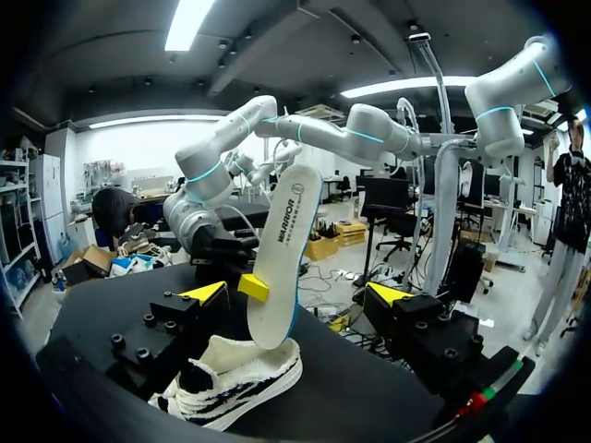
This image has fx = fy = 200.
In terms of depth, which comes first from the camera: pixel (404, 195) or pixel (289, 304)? pixel (289, 304)
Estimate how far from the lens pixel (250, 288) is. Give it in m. roughly 0.2 m
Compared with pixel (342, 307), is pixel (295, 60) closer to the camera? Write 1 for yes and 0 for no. 0
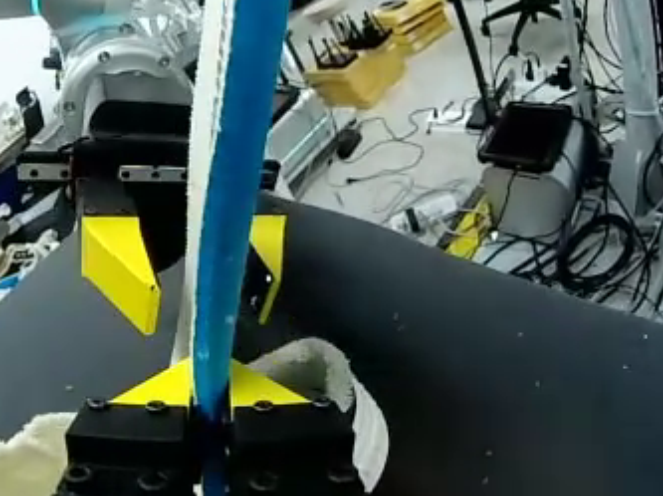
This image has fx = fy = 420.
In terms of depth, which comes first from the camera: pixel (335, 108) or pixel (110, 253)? pixel (110, 253)
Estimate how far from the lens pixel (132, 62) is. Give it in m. roughly 0.2 m
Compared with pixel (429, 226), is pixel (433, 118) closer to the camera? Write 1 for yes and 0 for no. 0
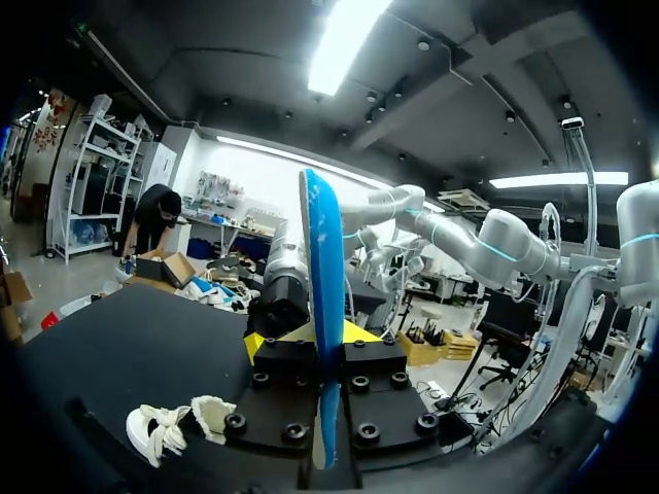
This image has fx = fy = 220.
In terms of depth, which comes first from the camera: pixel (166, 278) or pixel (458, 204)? pixel (166, 278)
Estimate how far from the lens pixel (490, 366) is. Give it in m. roughly 1.7 m
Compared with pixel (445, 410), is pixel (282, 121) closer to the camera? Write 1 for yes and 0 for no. 0
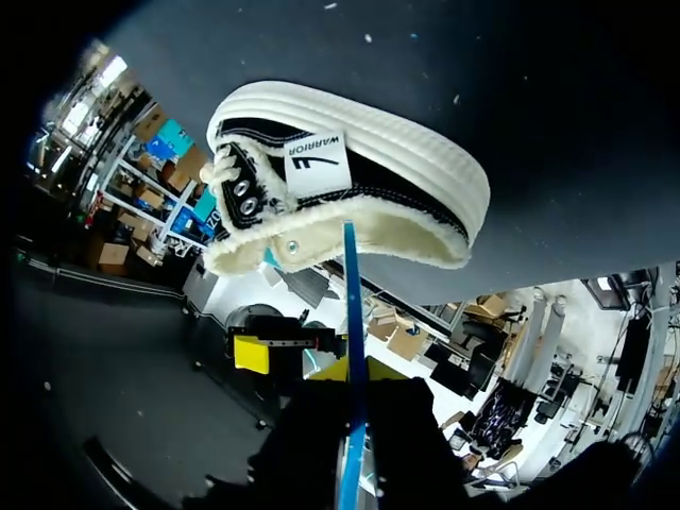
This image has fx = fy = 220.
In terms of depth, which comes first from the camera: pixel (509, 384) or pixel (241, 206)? pixel (241, 206)
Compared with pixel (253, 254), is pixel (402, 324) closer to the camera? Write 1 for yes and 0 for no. 0
